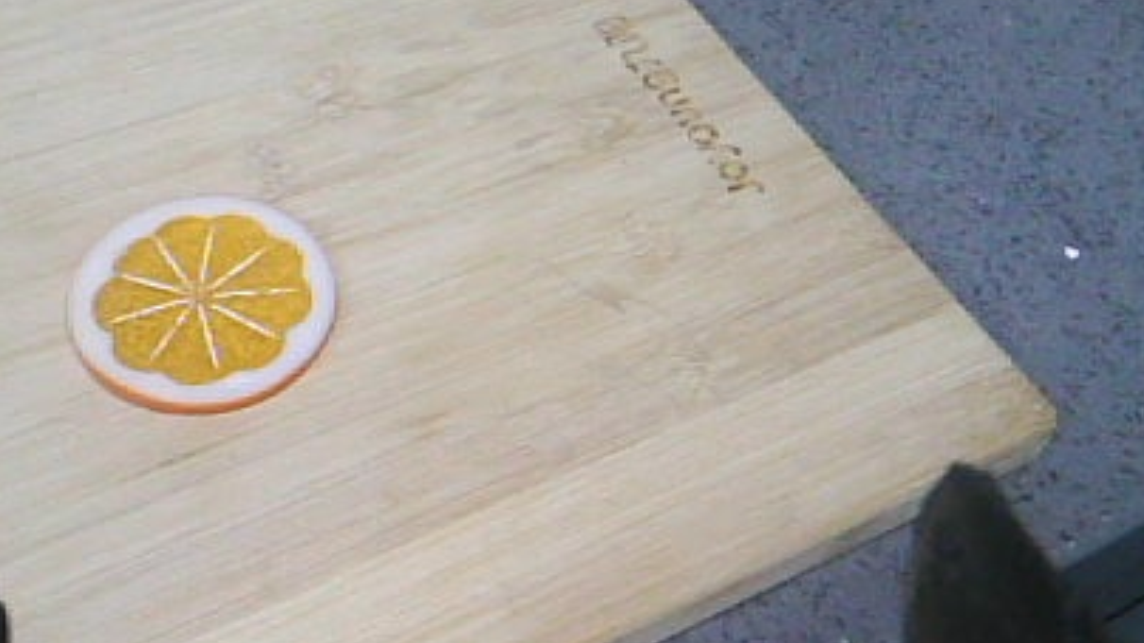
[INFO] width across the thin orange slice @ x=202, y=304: 57 mm
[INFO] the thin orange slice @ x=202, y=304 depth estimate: 303 mm
